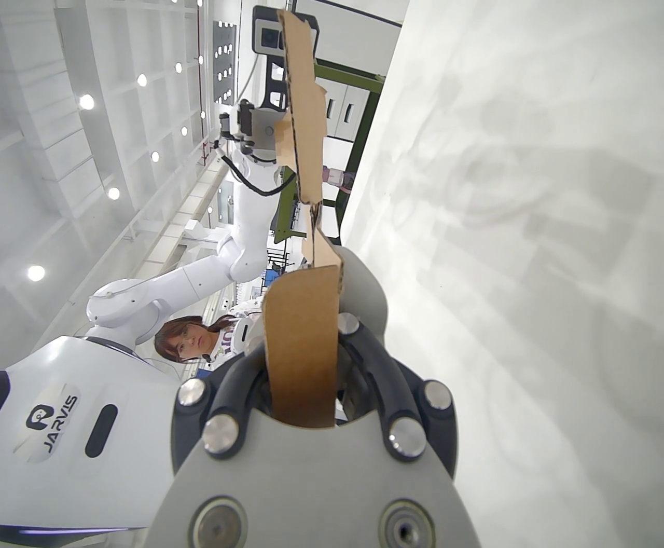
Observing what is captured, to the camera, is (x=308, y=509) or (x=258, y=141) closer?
(x=308, y=509)

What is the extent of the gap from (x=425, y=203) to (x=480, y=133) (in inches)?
3.77

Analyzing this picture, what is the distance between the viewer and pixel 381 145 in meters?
0.450

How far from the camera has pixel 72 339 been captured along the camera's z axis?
0.394 metres

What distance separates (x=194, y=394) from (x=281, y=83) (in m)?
0.335

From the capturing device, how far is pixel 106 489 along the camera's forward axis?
288 mm

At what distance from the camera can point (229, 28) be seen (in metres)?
4.927

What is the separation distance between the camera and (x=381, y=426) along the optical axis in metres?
0.061

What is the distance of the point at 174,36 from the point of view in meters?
4.557

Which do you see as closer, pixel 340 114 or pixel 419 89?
pixel 419 89

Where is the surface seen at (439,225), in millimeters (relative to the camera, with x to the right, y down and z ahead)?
(125, -38, 269)

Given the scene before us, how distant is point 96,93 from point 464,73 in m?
5.506

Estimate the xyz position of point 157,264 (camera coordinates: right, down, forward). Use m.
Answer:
(-3.328, 0.089, 4.805)

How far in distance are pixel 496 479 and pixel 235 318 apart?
3.496 feet

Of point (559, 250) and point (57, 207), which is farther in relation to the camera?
point (57, 207)

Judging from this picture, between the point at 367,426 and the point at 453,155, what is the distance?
274 millimetres

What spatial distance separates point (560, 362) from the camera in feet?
0.440

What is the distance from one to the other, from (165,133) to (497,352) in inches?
256.32

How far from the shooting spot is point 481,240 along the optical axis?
0.682 feet

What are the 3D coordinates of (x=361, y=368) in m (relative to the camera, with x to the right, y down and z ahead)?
(0.011, 0.034, 0.078)

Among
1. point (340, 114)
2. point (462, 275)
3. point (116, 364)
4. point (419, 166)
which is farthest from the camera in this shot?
point (340, 114)

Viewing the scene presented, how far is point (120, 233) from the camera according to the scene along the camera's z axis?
4405 millimetres

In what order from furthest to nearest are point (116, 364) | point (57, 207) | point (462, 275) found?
point (57, 207) → point (116, 364) → point (462, 275)
